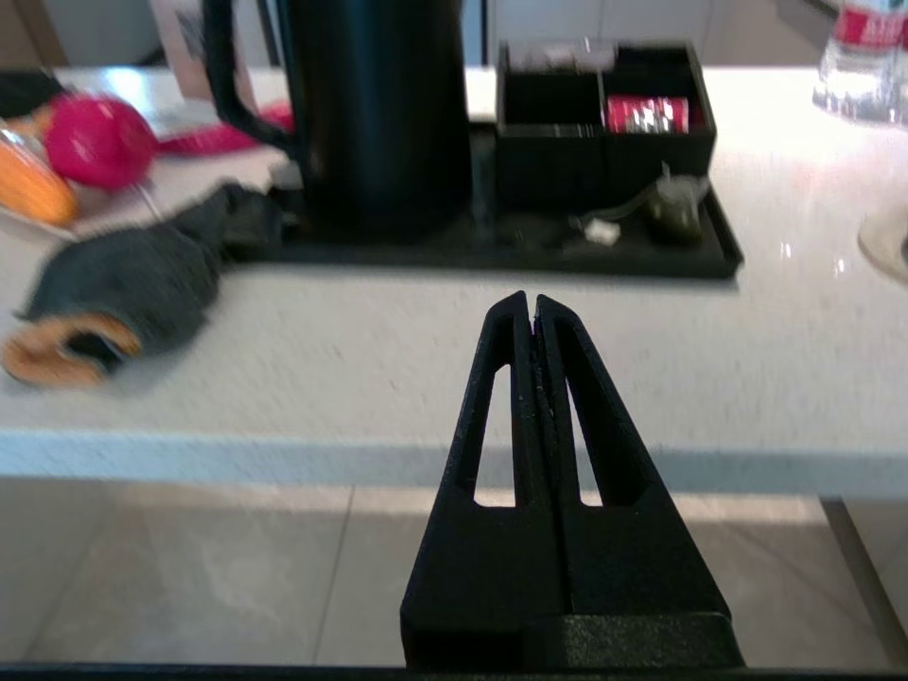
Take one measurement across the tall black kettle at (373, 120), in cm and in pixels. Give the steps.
Physical span ≈ 18.0 cm
Edges: (222, 120), (467, 120)
Span in the image = 467 − 222 = 245 px
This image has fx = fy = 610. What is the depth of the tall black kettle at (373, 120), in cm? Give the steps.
Depth = focal length × physical span ÷ span in the image = 610 × 18.0 ÷ 245 = 44.8 cm
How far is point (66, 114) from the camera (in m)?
0.463
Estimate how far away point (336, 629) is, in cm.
107.7
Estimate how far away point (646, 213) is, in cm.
45.2
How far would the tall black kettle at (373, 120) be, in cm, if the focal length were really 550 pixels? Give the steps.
Depth = focal length × physical span ÷ span in the image = 550 × 18.0 ÷ 245 = 40.4 cm
